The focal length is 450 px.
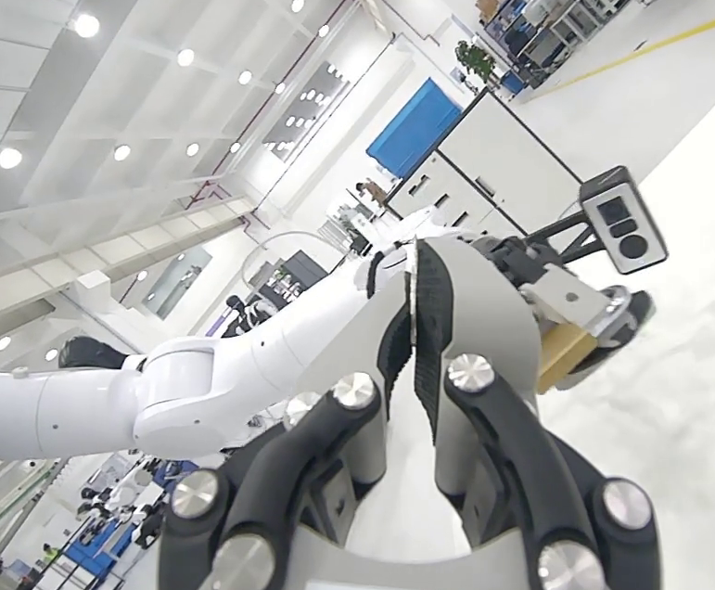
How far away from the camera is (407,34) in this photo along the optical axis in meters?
5.101

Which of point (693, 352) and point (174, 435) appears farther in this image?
point (174, 435)

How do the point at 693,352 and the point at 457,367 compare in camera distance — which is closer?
the point at 457,367

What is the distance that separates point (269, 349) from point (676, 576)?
0.336 meters

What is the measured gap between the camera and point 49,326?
16.466 feet

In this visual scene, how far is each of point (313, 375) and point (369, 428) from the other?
17mm

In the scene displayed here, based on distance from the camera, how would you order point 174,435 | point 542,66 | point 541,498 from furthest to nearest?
1. point 542,66
2. point 174,435
3. point 541,498

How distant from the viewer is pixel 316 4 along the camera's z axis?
5.202 metres

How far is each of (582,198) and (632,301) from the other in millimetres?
112

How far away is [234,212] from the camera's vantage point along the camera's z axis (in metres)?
5.771

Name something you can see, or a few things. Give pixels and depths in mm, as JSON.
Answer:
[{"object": "padlock", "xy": [563, 357], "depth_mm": 178}]

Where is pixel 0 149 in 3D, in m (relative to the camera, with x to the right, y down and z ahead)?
(-2.968, -1.207, 3.620)

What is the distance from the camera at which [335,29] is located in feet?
17.162

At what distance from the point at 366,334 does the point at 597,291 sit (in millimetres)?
134

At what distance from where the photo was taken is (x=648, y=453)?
0.287 metres

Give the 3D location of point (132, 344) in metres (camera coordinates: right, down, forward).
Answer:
(-2.462, 0.519, 4.995)

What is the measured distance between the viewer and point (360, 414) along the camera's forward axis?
82mm

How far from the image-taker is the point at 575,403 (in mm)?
383
